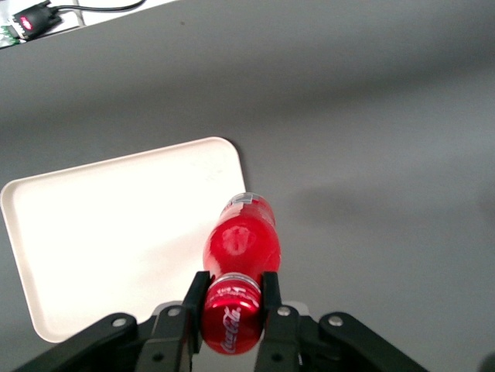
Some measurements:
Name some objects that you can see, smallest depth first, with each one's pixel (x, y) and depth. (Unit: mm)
1. black cable connector: [30, 23]; 447 mm
2. white plastic tray: [90, 242]; 453 mm

